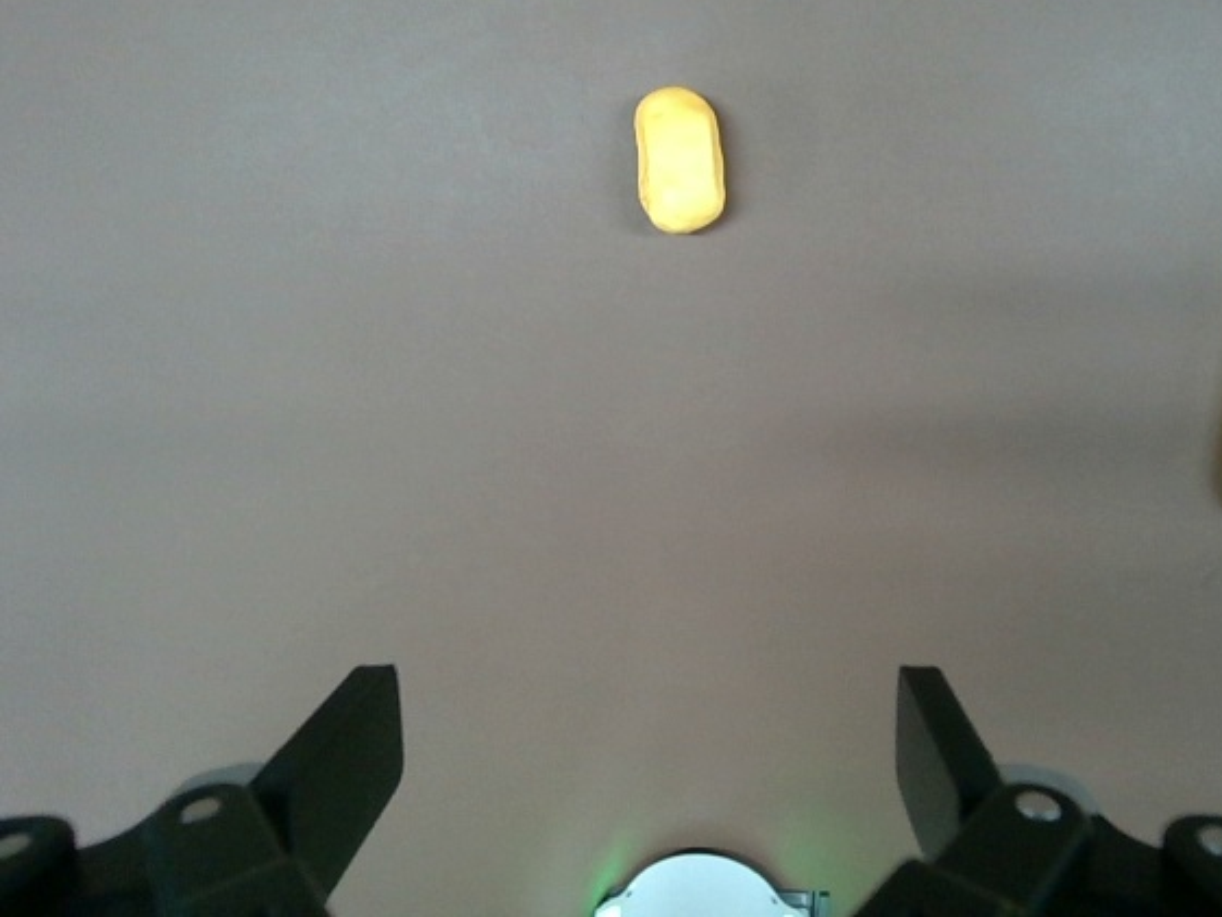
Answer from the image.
I'm about to grab the potato at 678,160. How wide is it (centimeters)? Answer in JSON.

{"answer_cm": 5.6}

please estimate depth for the potato at 678,160
Answer in centimeters. Answer in JSON.

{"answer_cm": 52.4}

Determine the length of the potato at 678,160. Answer in centimeters. Answer in JSON.

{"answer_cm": 8.9}

